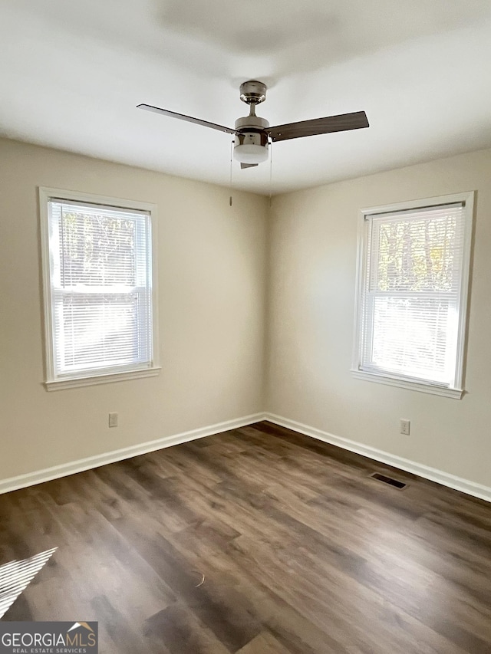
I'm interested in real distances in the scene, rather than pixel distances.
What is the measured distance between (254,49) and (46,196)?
6.56 feet

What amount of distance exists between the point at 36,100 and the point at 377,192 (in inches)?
103

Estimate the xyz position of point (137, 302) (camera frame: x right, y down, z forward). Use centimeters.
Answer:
(-95, -22, 358)

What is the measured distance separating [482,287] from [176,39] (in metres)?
2.53

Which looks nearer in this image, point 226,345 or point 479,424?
point 479,424

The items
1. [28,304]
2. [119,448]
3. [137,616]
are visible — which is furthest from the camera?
[119,448]

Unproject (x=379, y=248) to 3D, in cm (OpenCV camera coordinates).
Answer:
(117, -69, 355)

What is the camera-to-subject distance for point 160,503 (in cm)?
284

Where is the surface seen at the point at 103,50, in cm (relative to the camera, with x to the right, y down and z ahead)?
(-60, -118, 174)

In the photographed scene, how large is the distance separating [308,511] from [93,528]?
1.39m

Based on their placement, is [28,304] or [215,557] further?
[28,304]

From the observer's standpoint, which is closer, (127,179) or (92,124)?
(92,124)

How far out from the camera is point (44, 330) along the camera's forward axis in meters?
3.07

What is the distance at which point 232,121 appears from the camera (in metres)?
2.46

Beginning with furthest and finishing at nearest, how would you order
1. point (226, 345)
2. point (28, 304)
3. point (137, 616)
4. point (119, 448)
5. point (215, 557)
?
point (226, 345) > point (119, 448) > point (28, 304) > point (215, 557) > point (137, 616)

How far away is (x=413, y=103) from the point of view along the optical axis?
7.19ft

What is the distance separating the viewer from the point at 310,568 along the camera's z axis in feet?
7.18

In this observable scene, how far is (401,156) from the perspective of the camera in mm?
3047

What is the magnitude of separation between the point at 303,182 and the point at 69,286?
2.30 m

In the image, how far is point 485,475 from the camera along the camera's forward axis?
2990mm

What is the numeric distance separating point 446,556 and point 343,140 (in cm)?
264

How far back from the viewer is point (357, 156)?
305 centimetres

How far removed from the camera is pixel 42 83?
6.61 ft
